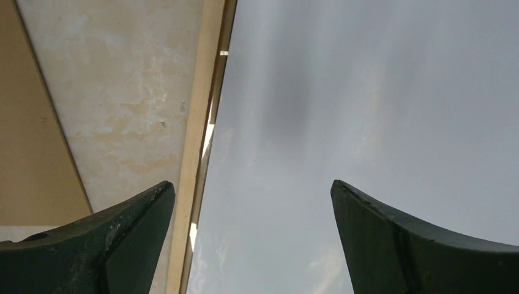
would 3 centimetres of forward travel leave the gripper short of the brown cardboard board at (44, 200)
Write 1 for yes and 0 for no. 1
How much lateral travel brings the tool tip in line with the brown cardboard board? My estimate is 22.9 centimetres left.
